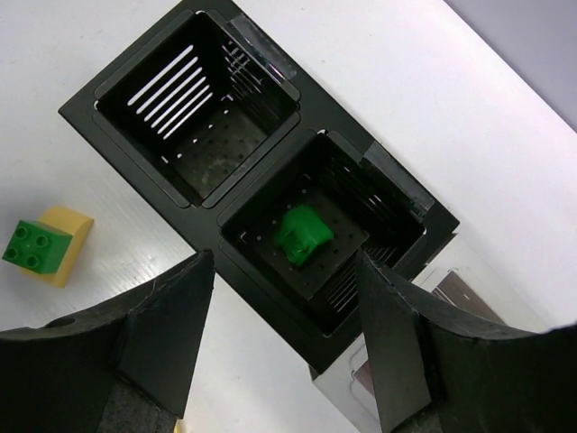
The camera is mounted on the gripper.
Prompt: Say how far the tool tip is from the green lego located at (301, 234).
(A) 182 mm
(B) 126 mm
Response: (B) 126 mm

